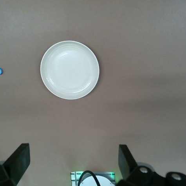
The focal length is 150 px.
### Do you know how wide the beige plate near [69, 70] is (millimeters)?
200 mm

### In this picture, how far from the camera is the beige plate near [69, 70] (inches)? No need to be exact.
21 in

